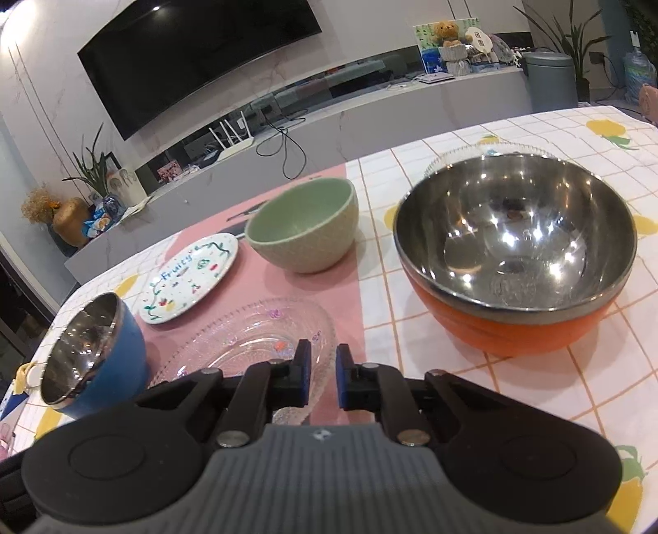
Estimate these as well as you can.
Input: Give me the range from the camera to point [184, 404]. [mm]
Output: The depth is 66 mm.
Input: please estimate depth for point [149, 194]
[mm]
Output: Its depth is about 1628 mm.
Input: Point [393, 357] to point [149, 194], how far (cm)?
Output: That's roughly 190.4 cm.
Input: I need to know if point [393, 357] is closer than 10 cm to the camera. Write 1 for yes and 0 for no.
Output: 0
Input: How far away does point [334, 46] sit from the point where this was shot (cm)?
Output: Maybe 117.7 cm.
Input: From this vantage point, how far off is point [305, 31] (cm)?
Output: Somewhere near 105.4 cm.
